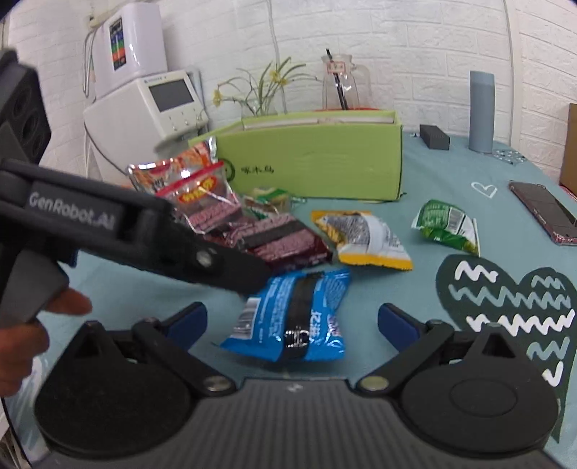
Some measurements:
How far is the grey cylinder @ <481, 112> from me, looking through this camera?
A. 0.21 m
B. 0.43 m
B
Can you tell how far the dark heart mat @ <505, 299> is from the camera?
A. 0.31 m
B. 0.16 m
B
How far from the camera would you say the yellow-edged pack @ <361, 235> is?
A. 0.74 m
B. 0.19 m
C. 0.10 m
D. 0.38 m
B
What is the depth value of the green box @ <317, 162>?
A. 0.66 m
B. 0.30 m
B
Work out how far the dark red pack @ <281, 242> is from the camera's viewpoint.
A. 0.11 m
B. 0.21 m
B
